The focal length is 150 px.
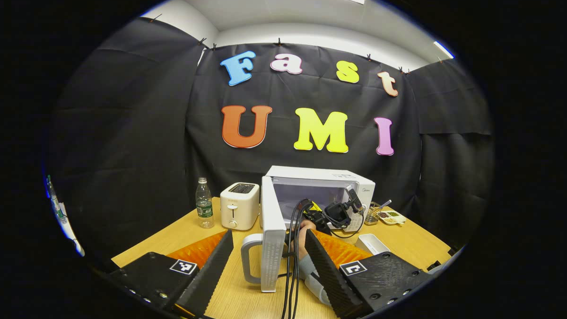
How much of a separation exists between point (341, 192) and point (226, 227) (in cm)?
45.0

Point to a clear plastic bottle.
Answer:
[204,203]

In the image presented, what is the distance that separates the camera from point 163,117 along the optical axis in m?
0.575

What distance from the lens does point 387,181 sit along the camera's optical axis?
0.852 metres

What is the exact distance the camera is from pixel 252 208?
0.491 m

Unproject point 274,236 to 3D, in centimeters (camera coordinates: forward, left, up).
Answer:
(16.1, 0.9, -10.8)

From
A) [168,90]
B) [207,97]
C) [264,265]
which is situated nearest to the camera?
[264,265]

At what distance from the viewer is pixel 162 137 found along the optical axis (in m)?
0.588

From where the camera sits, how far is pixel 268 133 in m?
0.846

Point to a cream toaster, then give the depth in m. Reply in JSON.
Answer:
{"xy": [239, 206], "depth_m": 0.458}

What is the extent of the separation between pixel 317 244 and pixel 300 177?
1.276 ft

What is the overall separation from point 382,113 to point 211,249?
3.875 ft

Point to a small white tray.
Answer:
(369, 243)

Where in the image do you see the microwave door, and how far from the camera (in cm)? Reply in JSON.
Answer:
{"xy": [272, 239], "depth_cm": 16.1}

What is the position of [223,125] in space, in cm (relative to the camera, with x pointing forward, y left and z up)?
(80.8, 34.9, 22.8)

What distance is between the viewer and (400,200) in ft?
2.804

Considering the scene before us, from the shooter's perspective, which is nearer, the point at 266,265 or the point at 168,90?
the point at 266,265

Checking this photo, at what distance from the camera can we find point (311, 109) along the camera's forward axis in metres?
0.861

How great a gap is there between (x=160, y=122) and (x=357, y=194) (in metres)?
0.975

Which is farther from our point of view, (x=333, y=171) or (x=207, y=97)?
(x=207, y=97)

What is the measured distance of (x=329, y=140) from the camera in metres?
0.867
